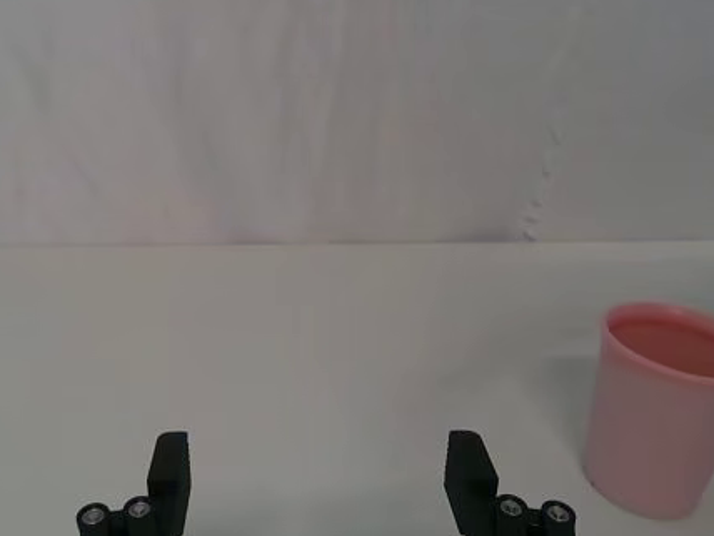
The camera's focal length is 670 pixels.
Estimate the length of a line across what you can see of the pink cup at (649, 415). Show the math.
Physical span: about 10.7 cm
Opposite edges: (609, 497), (701, 314)
Span in pixels = sqrt((701 - 609)^2 + (497 - 314)^2) = 205 px
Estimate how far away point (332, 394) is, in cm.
41.7
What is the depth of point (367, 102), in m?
0.570
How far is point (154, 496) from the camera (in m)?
0.157
